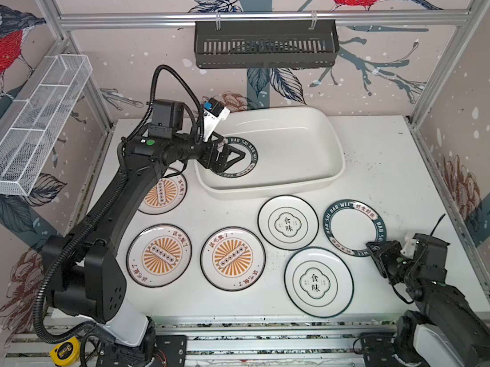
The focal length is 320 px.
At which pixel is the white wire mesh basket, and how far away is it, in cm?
(13, 168), 71.2 cm
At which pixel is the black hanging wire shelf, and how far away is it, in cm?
(234, 44), 95.7 cm
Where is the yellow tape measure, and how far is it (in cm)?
(66, 353), 73.4 cm
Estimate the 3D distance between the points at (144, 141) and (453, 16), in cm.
92.9
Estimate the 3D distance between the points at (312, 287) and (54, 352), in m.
0.63
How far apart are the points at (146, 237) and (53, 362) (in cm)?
33.7
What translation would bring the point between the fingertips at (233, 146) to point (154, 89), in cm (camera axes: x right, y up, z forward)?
-15.3, 11.3, -15.7
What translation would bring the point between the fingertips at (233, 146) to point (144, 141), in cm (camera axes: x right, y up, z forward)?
-15.9, 0.9, -20.1
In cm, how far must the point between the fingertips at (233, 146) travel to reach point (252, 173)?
27.7
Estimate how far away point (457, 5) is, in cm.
92.8
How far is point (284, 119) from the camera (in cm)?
118.2
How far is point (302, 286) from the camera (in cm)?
84.5
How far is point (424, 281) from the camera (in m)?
0.66
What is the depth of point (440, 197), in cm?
102.5
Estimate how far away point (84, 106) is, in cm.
115.1
